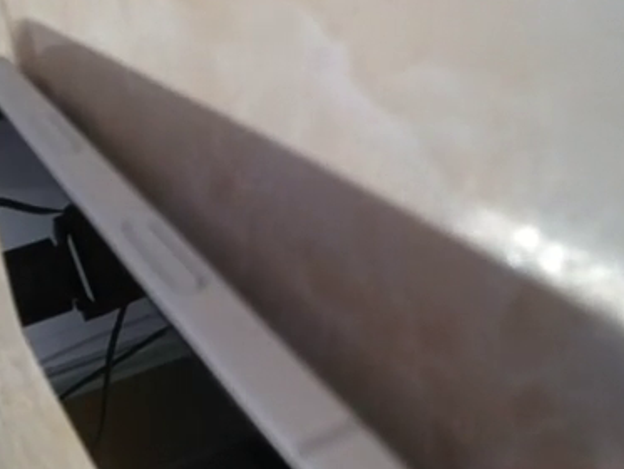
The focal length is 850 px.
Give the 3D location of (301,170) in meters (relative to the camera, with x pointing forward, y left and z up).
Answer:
(0.094, 0.001, 0.007)

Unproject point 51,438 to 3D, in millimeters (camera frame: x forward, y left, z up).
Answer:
(236, 75, -59)

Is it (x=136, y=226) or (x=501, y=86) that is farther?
(x=136, y=226)

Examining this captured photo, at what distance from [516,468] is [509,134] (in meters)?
0.032

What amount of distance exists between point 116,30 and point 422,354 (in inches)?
2.81

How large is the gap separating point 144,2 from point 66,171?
1.02 inches

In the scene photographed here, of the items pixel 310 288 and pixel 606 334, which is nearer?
pixel 606 334

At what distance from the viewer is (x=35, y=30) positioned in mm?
155

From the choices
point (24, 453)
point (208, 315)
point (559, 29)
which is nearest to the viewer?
point (559, 29)

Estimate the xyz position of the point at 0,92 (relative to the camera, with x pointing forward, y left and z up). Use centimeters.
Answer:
(14.0, 5.3, 2.4)

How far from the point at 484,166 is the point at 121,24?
0.235ft

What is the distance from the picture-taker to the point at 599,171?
0.062 metres

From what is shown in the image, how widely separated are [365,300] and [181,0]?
4.6 centimetres

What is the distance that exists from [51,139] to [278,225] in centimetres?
4.3

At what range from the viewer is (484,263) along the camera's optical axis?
0.245 ft

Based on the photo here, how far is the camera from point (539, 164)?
6.7 cm

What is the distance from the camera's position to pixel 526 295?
0.071 meters

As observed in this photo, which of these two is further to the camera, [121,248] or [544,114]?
[121,248]

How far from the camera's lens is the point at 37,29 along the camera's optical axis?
0.505 ft

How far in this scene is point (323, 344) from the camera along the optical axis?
3.94 inches

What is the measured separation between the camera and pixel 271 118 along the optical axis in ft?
0.316

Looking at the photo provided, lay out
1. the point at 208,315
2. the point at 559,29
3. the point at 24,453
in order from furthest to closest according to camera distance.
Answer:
the point at 24,453 → the point at 208,315 → the point at 559,29

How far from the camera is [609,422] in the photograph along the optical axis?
6.7 centimetres
